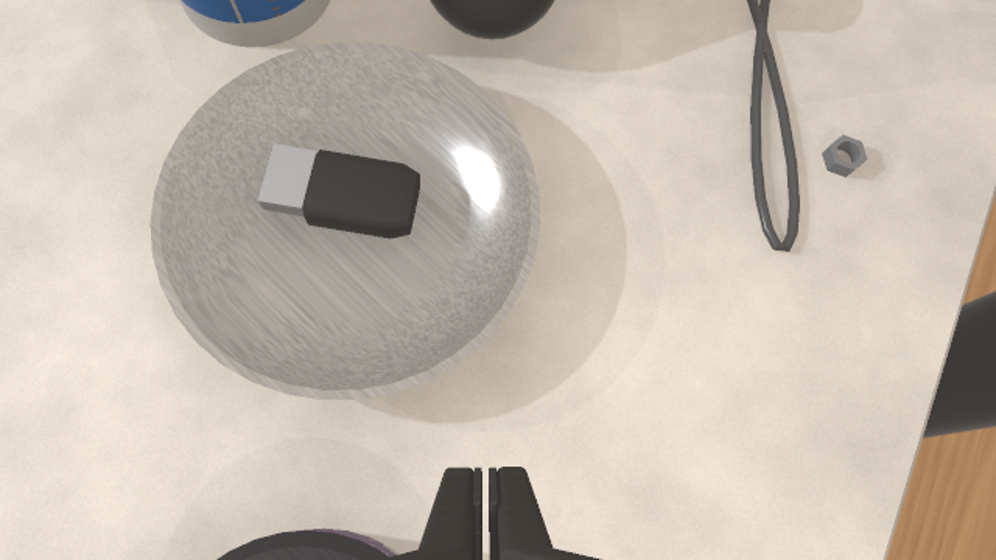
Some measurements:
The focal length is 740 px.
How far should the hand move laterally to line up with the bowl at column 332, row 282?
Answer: 5.3 cm left
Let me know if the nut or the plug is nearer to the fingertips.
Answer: the plug
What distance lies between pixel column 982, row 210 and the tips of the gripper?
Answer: 25.5 cm
